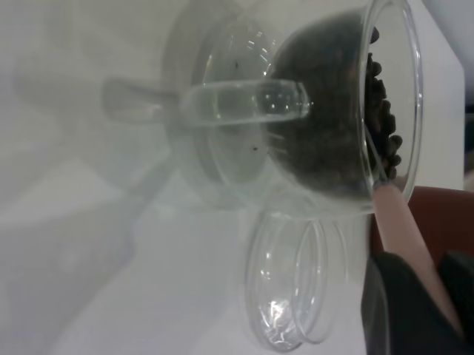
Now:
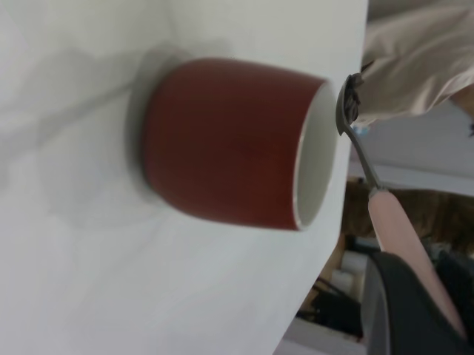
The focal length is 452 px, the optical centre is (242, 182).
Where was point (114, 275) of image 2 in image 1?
[358, 321]
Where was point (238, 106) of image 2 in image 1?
[440, 211]
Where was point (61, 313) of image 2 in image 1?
[341, 333]
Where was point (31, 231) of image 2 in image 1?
[338, 274]
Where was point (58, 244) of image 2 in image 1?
[344, 287]
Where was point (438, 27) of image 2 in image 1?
out of view
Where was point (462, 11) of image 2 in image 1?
out of view
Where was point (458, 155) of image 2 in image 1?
out of view
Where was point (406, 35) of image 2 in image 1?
out of view
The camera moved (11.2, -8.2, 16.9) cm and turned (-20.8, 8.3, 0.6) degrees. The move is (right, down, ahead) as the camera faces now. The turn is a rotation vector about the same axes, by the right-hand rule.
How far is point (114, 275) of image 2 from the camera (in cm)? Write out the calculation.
Same point in image 1: (358, 321)
Lens distortion: small
Corrected for the turn = (358, 321) rotated by (20.8, -8.3, -0.6) degrees = (287, 150)
Disparity in x = 287 - 114 = 173 px
Pixels from centre = 287 - 242 = 45 px
Depth = (focal length · move right - pixels from centre · move ahead) / disparity = (452 · 11.2 - 45 · 16.9) / 173 = (5062.4 - 760.5) / 173 = 4301.9 / 173 = 24.9 cm
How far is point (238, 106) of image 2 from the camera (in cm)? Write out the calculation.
Same point in image 1: (440, 211)
Lens distortion: small
Corrected for the turn = (440, 211) rotated by (20.8, -8.3, -0.6) degrees = (372, 44)
Disparity in x = 372 - 238 = 134 px
Pixels from centre = 372 - 242 = 130 px
Depth = (focal length · move right - pixels from centre · move ahead) / disparity = (452 · 11.2 - 130 · 16.9) / 134 = (5062.4 - 2197) / 134 = 2865.4 / 134 = 21.4 cm
